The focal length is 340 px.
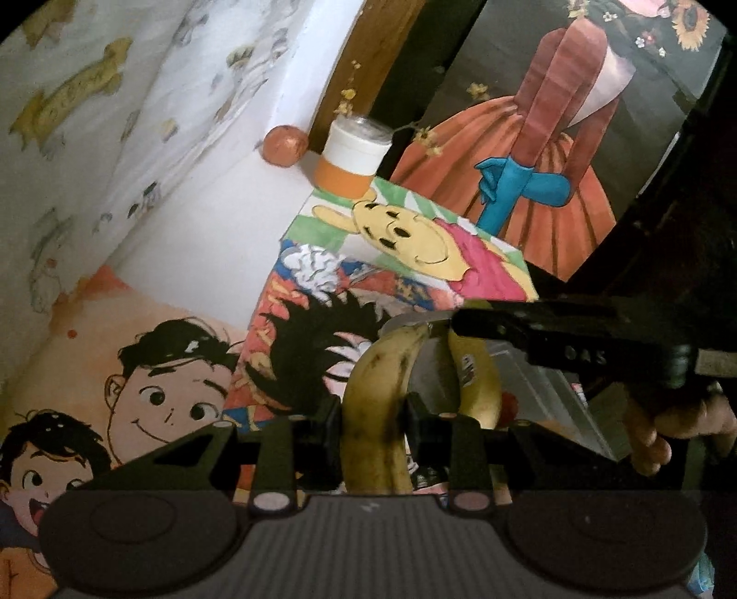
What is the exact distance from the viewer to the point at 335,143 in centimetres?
39.4

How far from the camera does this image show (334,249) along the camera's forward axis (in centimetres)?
35.2

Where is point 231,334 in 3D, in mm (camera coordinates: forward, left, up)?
(232, 100, -10)

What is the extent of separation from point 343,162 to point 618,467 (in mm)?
430

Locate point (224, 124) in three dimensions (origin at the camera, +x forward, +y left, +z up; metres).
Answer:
(0.256, 0.136, 0.180)

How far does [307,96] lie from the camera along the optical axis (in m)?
0.437

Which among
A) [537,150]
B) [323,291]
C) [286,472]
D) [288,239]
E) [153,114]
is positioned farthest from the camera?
[537,150]

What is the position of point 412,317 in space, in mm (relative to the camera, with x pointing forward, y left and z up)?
(308, -37, 2)

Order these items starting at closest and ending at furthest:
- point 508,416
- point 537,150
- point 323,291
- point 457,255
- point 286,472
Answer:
point 286,472, point 508,416, point 323,291, point 457,255, point 537,150

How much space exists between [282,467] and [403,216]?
0.448 m

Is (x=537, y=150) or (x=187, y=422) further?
(x=537, y=150)

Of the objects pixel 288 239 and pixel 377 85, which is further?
pixel 377 85

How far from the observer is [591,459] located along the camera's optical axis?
2.78 inches

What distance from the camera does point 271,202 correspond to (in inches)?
14.59

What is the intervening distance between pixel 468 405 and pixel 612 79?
81.6cm

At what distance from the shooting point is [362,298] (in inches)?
12.53

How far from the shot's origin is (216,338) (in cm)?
22.3

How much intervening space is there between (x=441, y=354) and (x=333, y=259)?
0.456 ft

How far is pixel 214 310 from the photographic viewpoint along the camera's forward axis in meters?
0.238

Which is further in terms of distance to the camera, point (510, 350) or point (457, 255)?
point (457, 255)

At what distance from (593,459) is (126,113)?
247 mm

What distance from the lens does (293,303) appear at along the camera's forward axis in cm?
27.8

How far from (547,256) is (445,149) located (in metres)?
0.412
